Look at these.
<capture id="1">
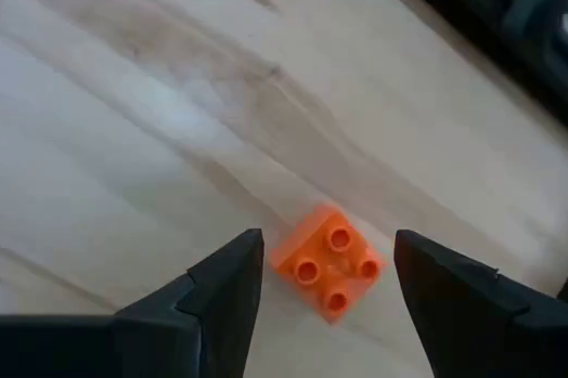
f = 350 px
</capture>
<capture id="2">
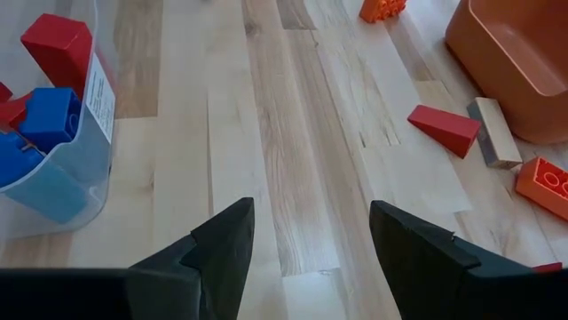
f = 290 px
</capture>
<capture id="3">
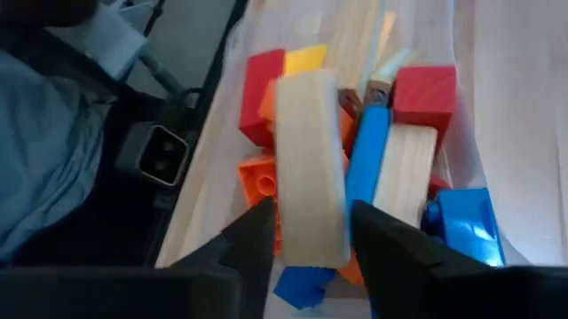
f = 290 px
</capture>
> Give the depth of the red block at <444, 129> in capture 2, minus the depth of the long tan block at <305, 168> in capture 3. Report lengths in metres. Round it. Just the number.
0.16
